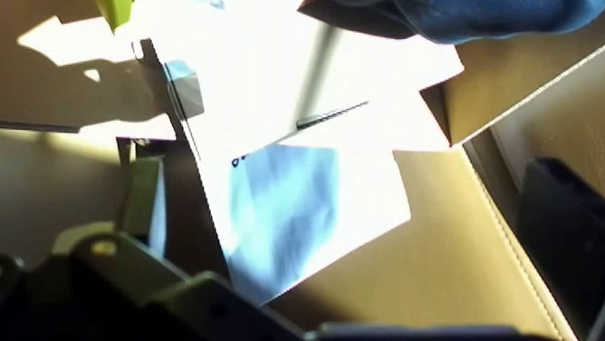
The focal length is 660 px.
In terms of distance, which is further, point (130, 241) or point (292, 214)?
point (292, 214)

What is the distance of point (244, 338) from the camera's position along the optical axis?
8.8 centimetres

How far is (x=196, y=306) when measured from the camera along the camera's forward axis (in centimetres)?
9.3

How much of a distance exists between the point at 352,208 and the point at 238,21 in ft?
0.57

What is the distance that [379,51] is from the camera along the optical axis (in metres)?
0.40

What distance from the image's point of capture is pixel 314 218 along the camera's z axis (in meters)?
0.52

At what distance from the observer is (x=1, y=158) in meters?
0.88

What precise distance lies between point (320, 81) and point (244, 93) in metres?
0.04

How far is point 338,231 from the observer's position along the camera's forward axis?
0.50 m

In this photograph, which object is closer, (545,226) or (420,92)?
(545,226)

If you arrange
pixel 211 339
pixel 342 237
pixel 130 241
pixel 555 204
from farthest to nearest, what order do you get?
1. pixel 342 237
2. pixel 555 204
3. pixel 130 241
4. pixel 211 339

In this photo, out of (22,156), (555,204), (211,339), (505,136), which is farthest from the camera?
(22,156)

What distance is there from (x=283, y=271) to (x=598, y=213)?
414mm

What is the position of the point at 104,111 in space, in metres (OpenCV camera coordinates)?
(-0.117, -0.035, 0.381)

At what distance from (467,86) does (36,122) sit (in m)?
0.26

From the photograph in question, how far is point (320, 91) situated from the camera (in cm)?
39.0

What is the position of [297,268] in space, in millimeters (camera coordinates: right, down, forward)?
(-5, 76, 527)

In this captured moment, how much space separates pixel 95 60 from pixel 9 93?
55 millimetres

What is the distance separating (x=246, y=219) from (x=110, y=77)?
0.776 ft

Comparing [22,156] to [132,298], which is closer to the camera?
[132,298]

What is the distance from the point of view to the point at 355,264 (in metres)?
0.51

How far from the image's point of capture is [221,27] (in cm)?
37.8

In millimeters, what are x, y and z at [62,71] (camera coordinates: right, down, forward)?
(-143, -59, 380)
